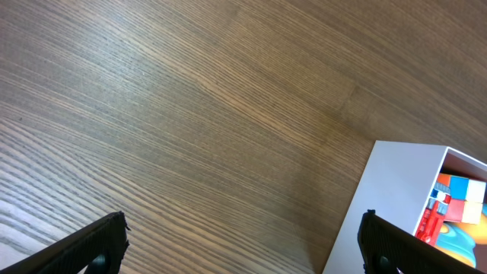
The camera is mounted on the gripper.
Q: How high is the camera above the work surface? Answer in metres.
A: 0.27 meters
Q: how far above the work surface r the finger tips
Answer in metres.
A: 0.18 meters
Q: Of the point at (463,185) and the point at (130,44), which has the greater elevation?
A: the point at (463,185)
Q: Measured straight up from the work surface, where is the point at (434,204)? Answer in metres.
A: 0.06 meters
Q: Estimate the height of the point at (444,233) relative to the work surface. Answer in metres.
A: 0.05 meters
